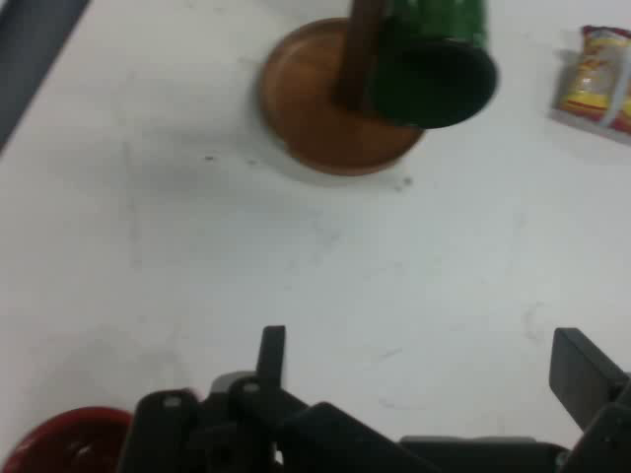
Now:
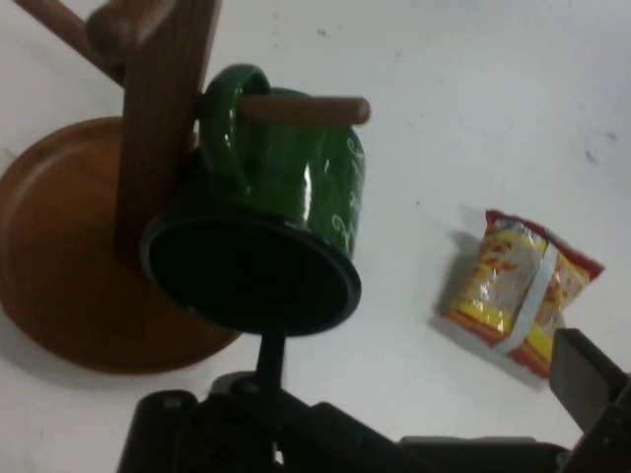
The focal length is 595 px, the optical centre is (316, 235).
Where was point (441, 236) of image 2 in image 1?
[549, 55]
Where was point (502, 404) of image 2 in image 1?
[610, 161]
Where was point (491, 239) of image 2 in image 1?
[587, 48]
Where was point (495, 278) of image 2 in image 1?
[593, 73]
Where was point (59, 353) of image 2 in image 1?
[320, 163]
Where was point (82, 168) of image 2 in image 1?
[302, 55]
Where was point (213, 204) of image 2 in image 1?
[407, 38]
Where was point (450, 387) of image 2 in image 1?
[569, 155]
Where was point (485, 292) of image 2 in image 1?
[586, 84]
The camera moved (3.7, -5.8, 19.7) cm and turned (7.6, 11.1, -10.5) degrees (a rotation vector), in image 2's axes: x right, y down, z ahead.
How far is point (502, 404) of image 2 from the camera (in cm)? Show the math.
In image 1: (610, 161)
Lens distortion: small
Without the rotation = (610, 161) rotated by (-7.6, -11.1, 10.5) degrees = (478, 283)
Shift in y = 283 - 404 = -121 px
Pixels from centre = 283 - 235 = 48 px
Depth = (focal length * move down - pixels from centre * move ahead) / shift = (595 * (-5.8) - 48 * 19.7) / (-121) = (-3451 - 945.6) / (-121) = -4396.6 / (-121) = 36.3 cm
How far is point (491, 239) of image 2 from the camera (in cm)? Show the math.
In image 1: (587, 48)
Lens distortion: small
Without the rotation = (587, 48) rotated by (-7.6, -11.1, 10.5) degrees = (472, 178)
Shift in y = 178 - 239 = -61 px
Pixels from centre = 178 - 235 = -57 px
Depth = (focal length * move down - pixels from centre * move ahead) / shift = (595 * (-5.8) - (-57) * 19.7) / (-61) = (-3451 - (-1122.9)) / (-61) = -2328.1 / (-61) = 38.2 cm
